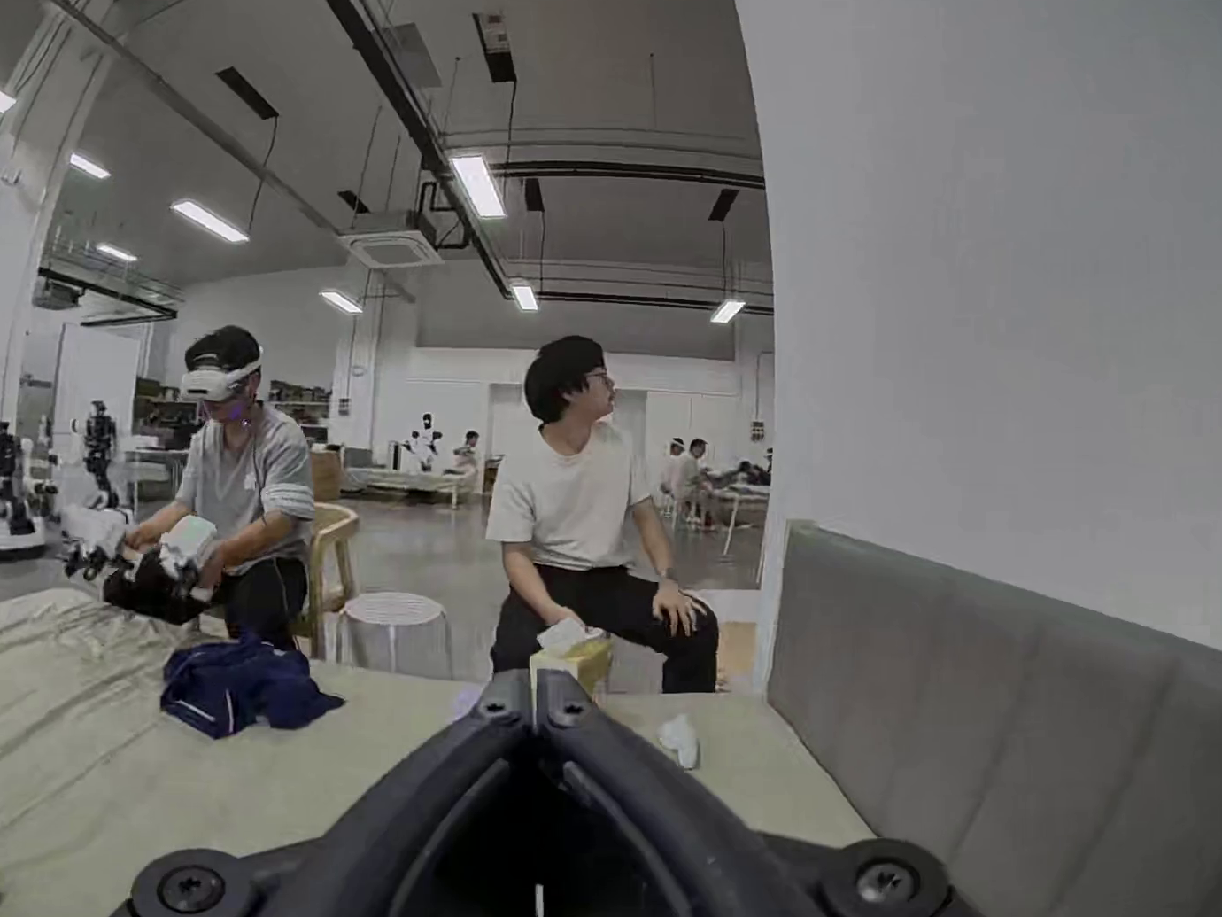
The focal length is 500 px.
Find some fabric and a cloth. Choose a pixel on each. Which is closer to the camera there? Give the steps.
Fabric: at (220, 688), depth ≈ 68.9 cm
Cloth: at (557, 504), depth ≈ 140.7 cm
Depths: 68.9 < 140.7
Closer to the camera: fabric
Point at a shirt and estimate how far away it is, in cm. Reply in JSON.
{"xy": [232, 490], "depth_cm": 133.1}
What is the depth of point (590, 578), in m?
1.44
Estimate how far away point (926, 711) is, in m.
0.43
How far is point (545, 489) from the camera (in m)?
1.41
